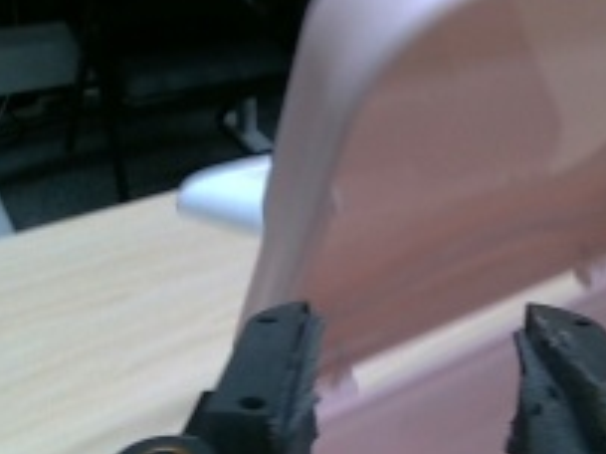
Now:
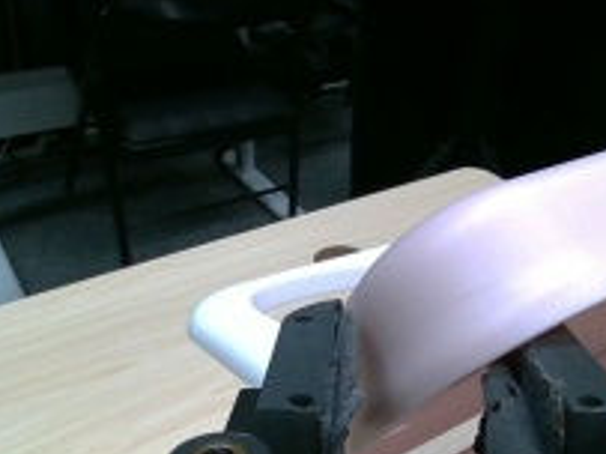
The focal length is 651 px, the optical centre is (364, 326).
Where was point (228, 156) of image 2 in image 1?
[229, 118]
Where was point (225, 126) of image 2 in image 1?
[226, 82]
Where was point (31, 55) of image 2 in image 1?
[30, 11]
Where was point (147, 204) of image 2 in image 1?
[148, 166]
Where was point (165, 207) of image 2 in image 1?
[166, 169]
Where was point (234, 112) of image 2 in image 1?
[235, 68]
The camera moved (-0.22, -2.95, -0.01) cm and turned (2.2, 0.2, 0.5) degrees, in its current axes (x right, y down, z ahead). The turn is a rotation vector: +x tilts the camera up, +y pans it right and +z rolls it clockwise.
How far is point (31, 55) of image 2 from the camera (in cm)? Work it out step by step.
Match in image 1: (30, 11)
Lens distortion: small
Without the rotation = (30, 11) rotated by (-2.2, -0.2, -0.5) degrees = (30, 44)
Shift in y = 44 - 55 = -11 px
Pixels from centre = 44 - 326 = -282 px
Depth = (focal length * move down - pixels from centre * move ahead) / shift = (651 * (-2.95) - (-282) * (-0.01)) / (-11) = (-1920.45 - 2.82) / (-11) = -1923.27 / (-11) = 174.8 cm
